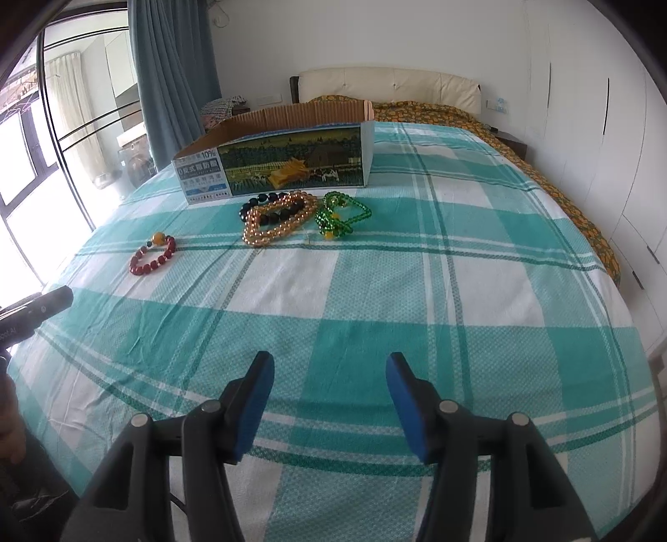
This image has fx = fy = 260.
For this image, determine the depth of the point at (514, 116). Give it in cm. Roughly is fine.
163 cm.
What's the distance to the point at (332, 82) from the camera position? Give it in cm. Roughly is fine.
170 cm.
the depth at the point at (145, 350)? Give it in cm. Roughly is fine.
17 cm.
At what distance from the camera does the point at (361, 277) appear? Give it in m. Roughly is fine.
0.20 m.
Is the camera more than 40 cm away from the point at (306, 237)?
No.
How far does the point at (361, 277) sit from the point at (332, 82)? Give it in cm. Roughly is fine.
233 cm.
